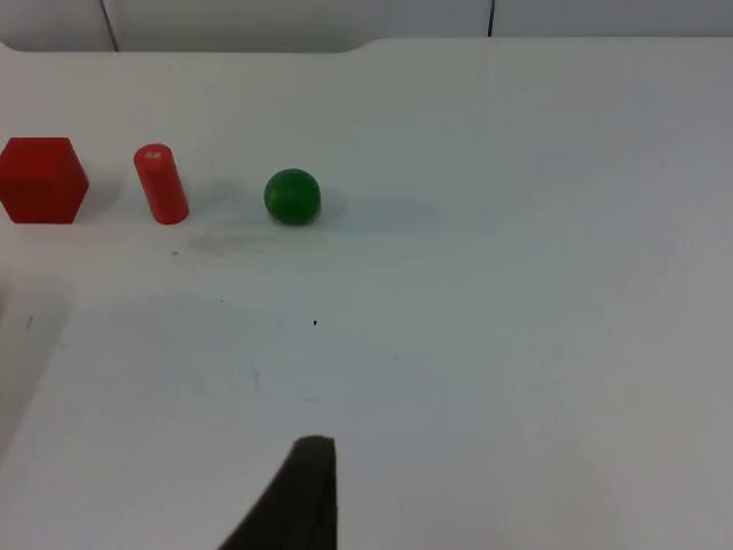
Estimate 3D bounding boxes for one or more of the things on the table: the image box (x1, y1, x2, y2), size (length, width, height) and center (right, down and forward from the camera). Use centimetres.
1. green ball: [263, 168, 321, 225]; [4.2, 2.8, 3.9]; [-5.8, -5.6, 55.0] cm

